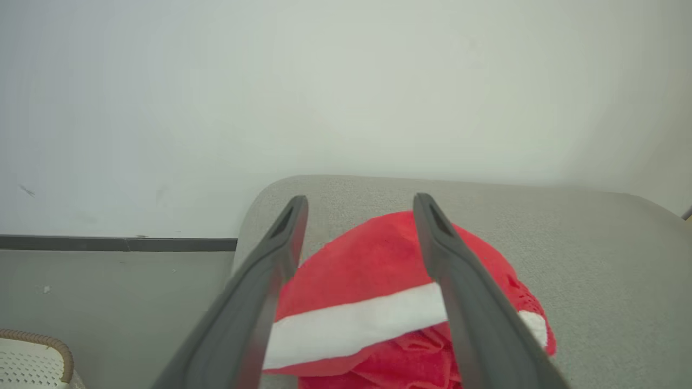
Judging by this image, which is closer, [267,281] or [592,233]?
[267,281]

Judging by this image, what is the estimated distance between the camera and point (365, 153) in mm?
556

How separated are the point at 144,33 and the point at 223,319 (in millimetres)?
487

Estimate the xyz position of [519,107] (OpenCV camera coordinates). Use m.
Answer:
(0.345, -0.171, 0.530)

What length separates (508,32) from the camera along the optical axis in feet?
1.425

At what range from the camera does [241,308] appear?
0.207ft

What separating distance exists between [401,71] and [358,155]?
17.9 cm

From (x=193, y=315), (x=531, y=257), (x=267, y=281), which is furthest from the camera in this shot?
(x=193, y=315)

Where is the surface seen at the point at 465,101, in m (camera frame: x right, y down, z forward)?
(0.225, -0.175, 0.507)

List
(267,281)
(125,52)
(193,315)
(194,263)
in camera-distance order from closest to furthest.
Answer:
(267,281), (125,52), (193,315), (194,263)

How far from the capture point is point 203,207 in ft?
1.929

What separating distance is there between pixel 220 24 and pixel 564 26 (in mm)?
557

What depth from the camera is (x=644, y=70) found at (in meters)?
0.508

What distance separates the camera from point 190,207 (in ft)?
1.905

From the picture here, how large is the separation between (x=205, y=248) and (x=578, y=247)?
74.2 cm

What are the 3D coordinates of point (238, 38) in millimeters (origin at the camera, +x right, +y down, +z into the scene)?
(-163, -233, 396)

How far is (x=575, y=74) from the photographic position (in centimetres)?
49.7

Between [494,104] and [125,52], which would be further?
[494,104]

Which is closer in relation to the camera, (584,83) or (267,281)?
(267,281)

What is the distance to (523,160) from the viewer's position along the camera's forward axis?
62.2cm

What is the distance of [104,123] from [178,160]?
126 mm

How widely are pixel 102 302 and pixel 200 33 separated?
560 mm

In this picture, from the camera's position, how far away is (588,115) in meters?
0.562
